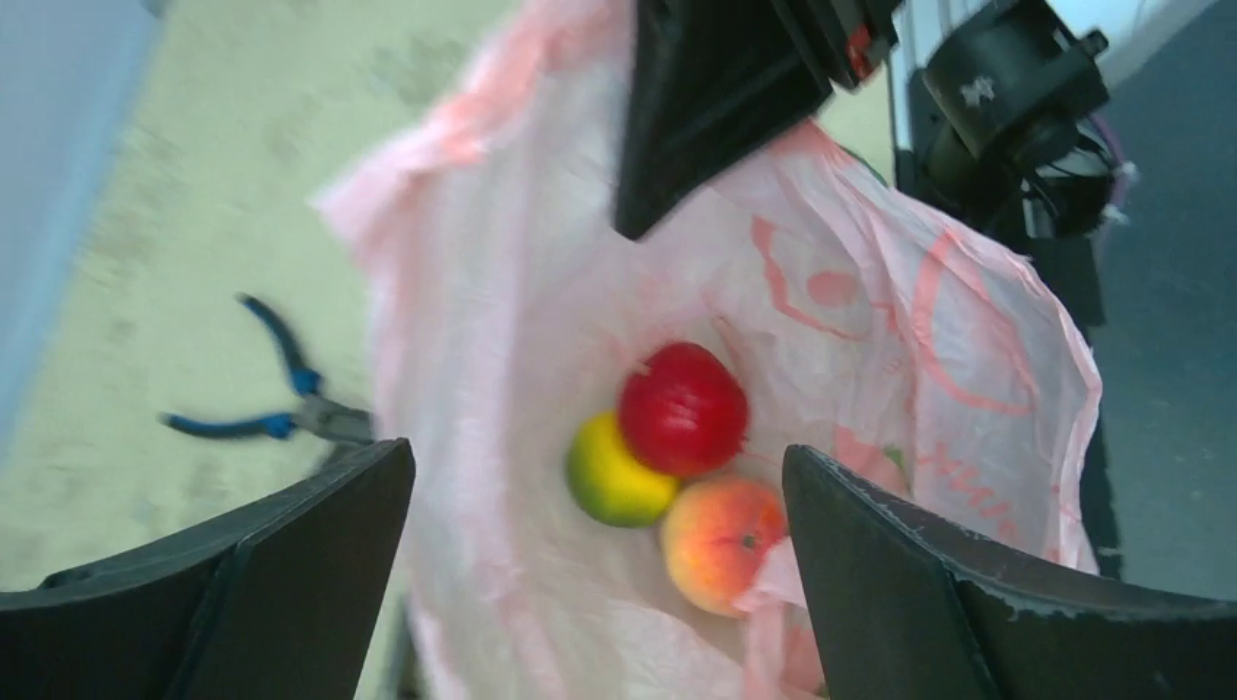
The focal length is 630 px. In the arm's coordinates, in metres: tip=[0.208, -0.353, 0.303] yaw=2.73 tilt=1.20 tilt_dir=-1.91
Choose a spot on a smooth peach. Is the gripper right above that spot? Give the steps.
Smooth peach: pixel (724, 525)
Where the gripper would land: (679, 530)
Error right in the image ≈ 0.024 m
Error up in the image ≈ 0.003 m
Image right, in the arm's axes = (cos(yaw), sin(yaw)) = (cos(2.73), sin(2.73)) = (-0.916, 0.400)
Image up, in the arm's axes = (-sin(yaw), cos(yaw)) = (-0.400, -0.916)
Move = error right * image right + error up * image up = 0.024 * (-0.916, 0.400) + 0.003 * (-0.400, -0.916) = (-0.023, 0.007) m
Target = tip + move = (0.208, -0.353) + (-0.023, 0.007) = (0.185, -0.346) m
Distance to move = sqrt((-0.023)^2 + 0.007^2) = 0.024 m
Lined up (within 0.02 m)? 0.024 >= 0.02, so no
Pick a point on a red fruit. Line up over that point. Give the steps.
Red fruit: pixel (680, 397)
Where the gripper would land: (679, 530)
Error right in the image ≈ 0.007 m
Error up in the image ≈ 0.062 m
Image right, in the arm's axes = (cos(yaw), sin(yaw)) = (cos(2.73), sin(2.73)) = (-0.916, 0.400)
Image up, in the arm's axes = (-sin(yaw), cos(yaw)) = (-0.400, -0.916)
Move = error right * image right + error up * image up = 0.007 * (-0.916, 0.400) + 0.062 * (-0.400, -0.916) = (-0.031, -0.054) m
Target = tip + move = (0.208, -0.353) + (-0.031, -0.054) = (0.177, -0.407) m
Distance to move = sqrt((-0.031)^2 + (-0.054)^2) = 0.062 m
Lined up already (within 0.02 m)? 0.062 >= 0.02, so no
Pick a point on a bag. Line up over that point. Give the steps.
Bag: pixel (908, 295)
Where the gripper would land: (679, 530)
Error right in the image ≈ 0.094 m
Error up in the image ≈ 0.066 m
Image right, in the arm's axes = (cos(yaw), sin(yaw)) = (cos(2.73), sin(2.73)) = (-0.916, 0.400)
Image up, in the arm's axes = (-sin(yaw), cos(yaw)) = (-0.400, -0.916)
Move = error right * image right + error up * image up = 0.094 * (-0.916, 0.400) + 0.066 * (-0.400, -0.916) = (-0.113, -0.023) m
Target = tip + move = (0.208, -0.353) + (-0.113, -0.023) = (0.095, -0.376) m
Distance to move = sqrt((-0.113)^2 + (-0.023)^2) = 0.115 m
Lined up already (within 0.02 m)? 0.115 >= 0.02, so no
